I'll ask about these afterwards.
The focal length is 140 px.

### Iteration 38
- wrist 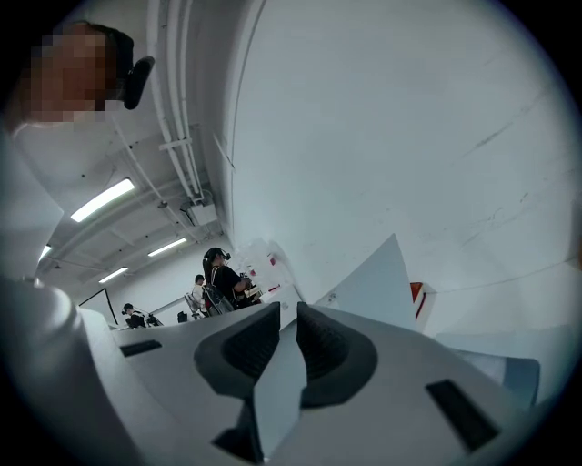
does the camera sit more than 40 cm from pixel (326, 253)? Yes.

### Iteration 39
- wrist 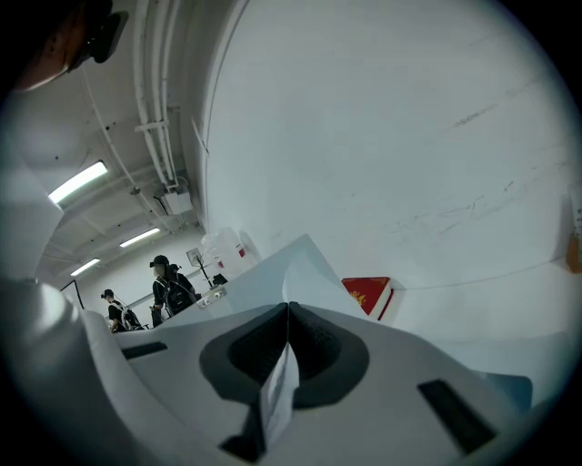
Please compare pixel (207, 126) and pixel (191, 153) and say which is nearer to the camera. Between pixel (207, 126) and pixel (191, 153), the one that comes first in depth is pixel (207, 126).
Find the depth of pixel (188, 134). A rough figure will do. From the viewpoint of this photo, pixel (188, 134) is 157 cm away.
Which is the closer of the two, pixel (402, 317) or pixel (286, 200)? Of pixel (402, 317) and pixel (286, 200), the one in front from the camera's view is pixel (402, 317).

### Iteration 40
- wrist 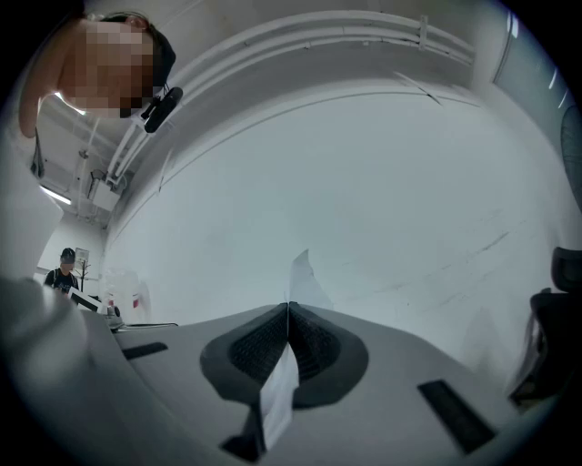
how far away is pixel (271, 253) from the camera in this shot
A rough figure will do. The camera sees pixel (271, 253) at a depth of 49 cm.
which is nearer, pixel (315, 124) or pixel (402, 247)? Checking pixel (315, 124) against pixel (402, 247), the one with less depth is pixel (402, 247).
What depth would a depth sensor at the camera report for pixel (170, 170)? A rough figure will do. The camera sees pixel (170, 170) at a depth of 102 cm.
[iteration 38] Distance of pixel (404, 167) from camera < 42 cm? Yes.
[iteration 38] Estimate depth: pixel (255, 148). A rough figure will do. As far as I can tell, pixel (255, 148) is 78 cm from the camera.
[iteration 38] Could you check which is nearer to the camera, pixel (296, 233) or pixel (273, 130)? In the depth comparison of pixel (296, 233) and pixel (273, 130), the closer one is pixel (273, 130).
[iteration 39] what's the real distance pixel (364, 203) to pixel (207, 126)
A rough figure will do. Pixel (207, 126) lies at a distance from pixel (364, 203) of about 134 cm.
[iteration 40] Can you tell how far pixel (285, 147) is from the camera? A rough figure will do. The distance between the lens and pixel (285, 147) is 62 cm.
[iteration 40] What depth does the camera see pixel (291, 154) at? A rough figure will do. In camera coordinates, pixel (291, 154) has a depth of 59 cm.
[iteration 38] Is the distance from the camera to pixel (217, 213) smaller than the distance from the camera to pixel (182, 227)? No.
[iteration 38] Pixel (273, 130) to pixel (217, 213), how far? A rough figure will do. Measured point to point, pixel (273, 130) and pixel (217, 213) are 401 cm apart.
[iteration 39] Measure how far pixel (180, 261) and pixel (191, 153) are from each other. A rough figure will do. Straight-line distance, pixel (180, 261) to pixel (191, 153): 368 cm.
